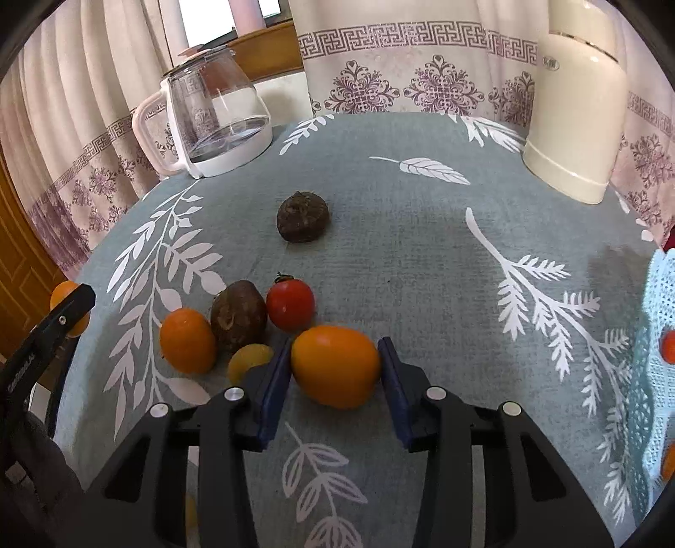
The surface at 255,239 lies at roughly 8.3in from the camera.
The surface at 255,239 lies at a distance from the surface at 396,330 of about 5.4in.
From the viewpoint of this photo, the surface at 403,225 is 7.4in away.
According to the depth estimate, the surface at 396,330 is 5.5in from the camera.
